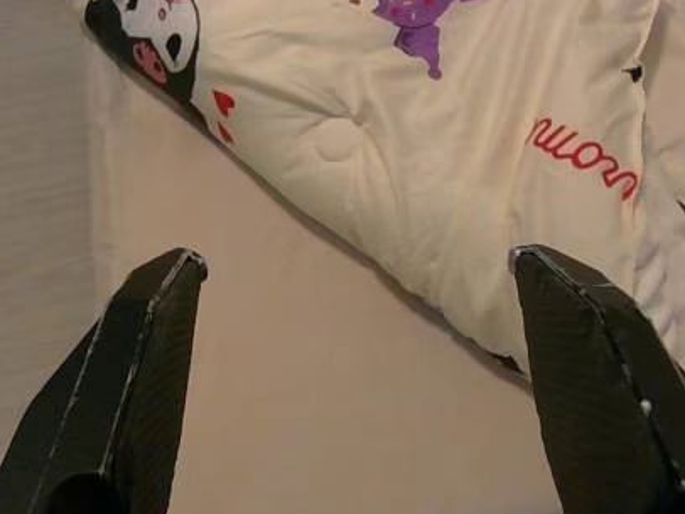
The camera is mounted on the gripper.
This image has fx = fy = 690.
Compute the depth of pixel (402, 398) in camera coordinates. (in m)
Answer: 0.513
Does pixel (432, 361) fall at a range of less than 0.94 meters from the camera?
Answer: yes
Pixel (319, 450) vs pixel (679, 482): is the first one nearer the camera?
Answer: no
Camera distance of pixel (247, 224)? (in m)
Answer: 0.587
Compute the depth of pixel (517, 61) in camera coordinates. (in m)
Answer: 0.518
What is the distance between the camera and pixel (442, 100)? (in m)
Answer: 0.515
Estimate how far pixel (247, 224) lies from pixel (319, 450) in the physical scene. (in m)
Answer: 0.197
